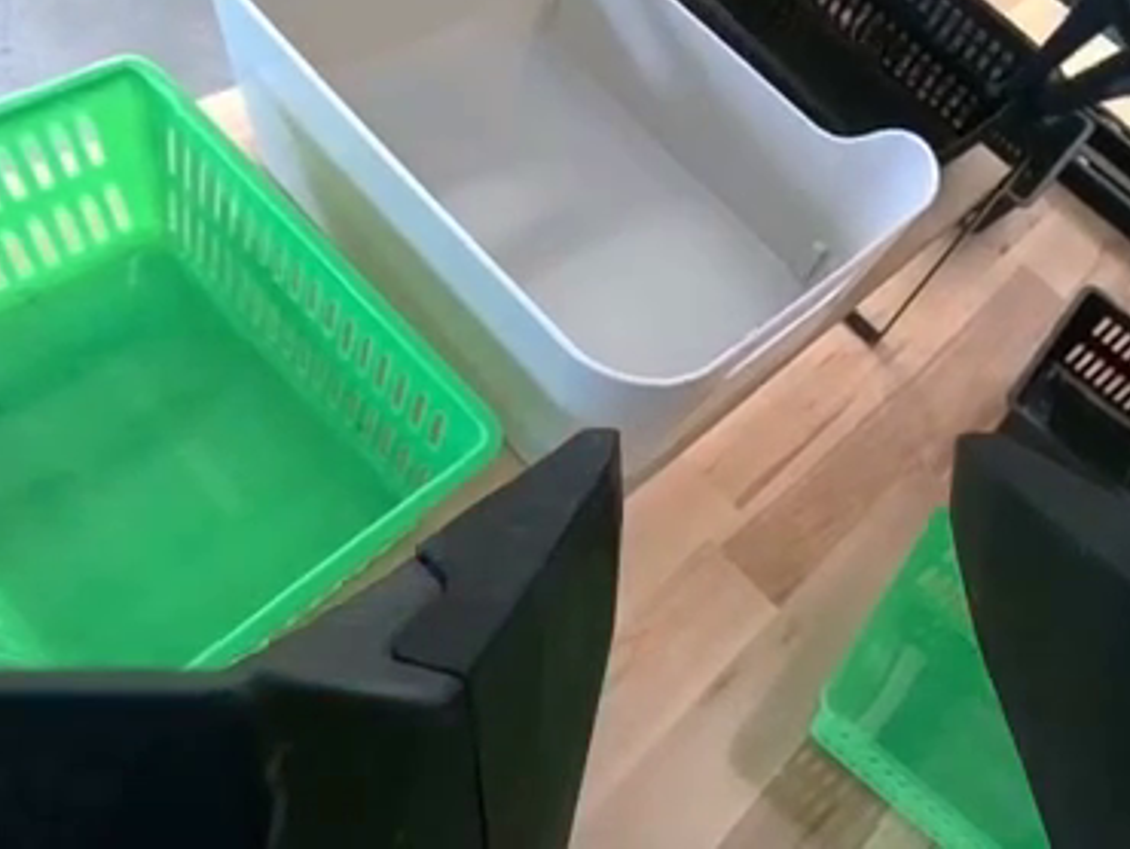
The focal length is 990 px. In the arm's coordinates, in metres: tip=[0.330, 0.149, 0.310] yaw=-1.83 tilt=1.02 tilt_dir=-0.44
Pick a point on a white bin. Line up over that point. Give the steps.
White bin: pixel (557, 166)
Spot straight below the gripper: (560, 801)
Offset right in the image: about -0.022 m
Offset up in the image: about 0.210 m
Image right, in the arm's axes = (cos(yaw), sin(yaw)) = (cos(-1.83), sin(-1.83)) = (-0.256, -0.967)
Image up, in the arm's axes = (-sin(yaw), cos(yaw)) = (0.967, -0.256)
Move = offset right * image right + offset up * image up = -0.022 * (-0.256, -0.967) + 0.210 * (0.967, -0.256) = (0.209, -0.032) m
New position = tip + move = (0.330, 0.149) + (0.209, -0.032) = (0.539, 0.117) m
Length of the move = sqrt(0.209^2 + (-0.032)^2) = 0.211 m
Lined up already (within 0.02 m)? 0.211 >= 0.02, so no
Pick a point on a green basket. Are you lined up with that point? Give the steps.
Green basket: pixel (102, 416)
Spot straight below the gripper: (560, 801)
Offset right in the image: about -0.134 m
Offset up in the image: about 0.088 m
Image right, in the arm's axes = (cos(yaw), sin(yaw)) = (cos(-1.83), sin(-1.83)) = (-0.256, -0.967)
Image up, in the arm's axes = (-sin(yaw), cos(yaw)) = (0.967, -0.256)
Move = offset right * image right + offset up * image up = -0.134 * (-0.256, -0.967) + 0.088 * (0.967, -0.256) = (0.119, 0.107) m
New position = tip + move = (0.330, 0.149) + (0.119, 0.107) = (0.449, 0.256) m
Length of the move = sqrt(0.119^2 + 0.107^2) = 0.160 m
Lined up (within 0.02 m)? 0.160 >= 0.02, so no
